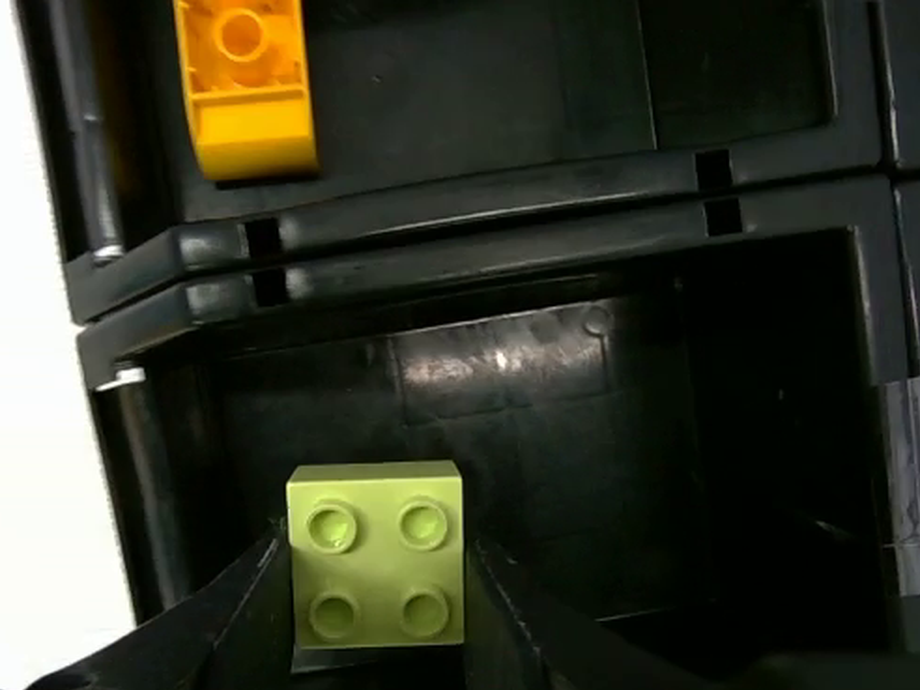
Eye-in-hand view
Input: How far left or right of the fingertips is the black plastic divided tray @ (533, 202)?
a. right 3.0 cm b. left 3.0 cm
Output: a
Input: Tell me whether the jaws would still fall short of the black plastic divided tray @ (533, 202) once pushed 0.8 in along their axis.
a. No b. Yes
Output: b
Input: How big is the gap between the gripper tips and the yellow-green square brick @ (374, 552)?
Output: 1.5 cm
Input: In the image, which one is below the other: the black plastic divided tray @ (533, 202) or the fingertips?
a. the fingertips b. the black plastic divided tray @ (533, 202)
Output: a
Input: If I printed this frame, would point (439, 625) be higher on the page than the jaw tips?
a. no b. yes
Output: a
